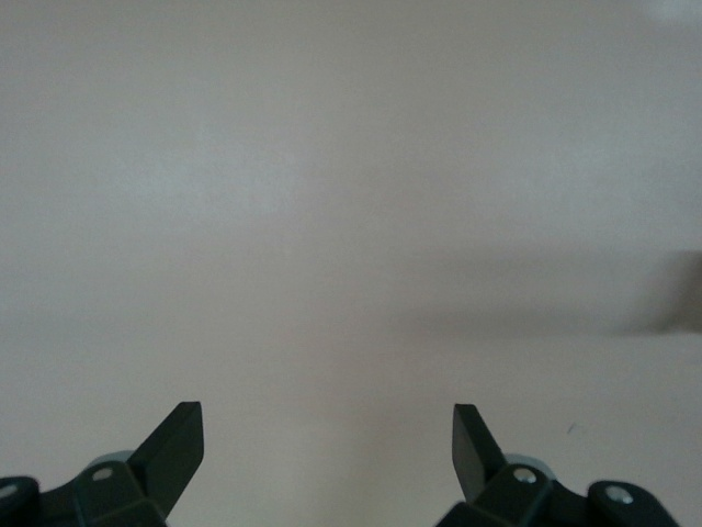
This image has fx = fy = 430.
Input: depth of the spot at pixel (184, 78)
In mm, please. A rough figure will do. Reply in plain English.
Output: 573 mm from the camera.
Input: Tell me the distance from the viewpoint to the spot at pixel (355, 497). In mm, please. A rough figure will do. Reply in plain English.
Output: Approximately 656 mm.
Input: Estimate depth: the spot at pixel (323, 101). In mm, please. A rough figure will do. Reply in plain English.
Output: 577 mm from the camera.
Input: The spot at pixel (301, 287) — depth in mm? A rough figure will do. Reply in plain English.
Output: Roughly 611 mm from the viewpoint.
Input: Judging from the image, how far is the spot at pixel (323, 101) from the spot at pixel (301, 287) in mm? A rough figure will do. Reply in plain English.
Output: Roughly 258 mm.
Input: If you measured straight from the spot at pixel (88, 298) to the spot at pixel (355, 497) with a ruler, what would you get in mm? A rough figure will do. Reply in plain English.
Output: About 501 mm, straight-line.
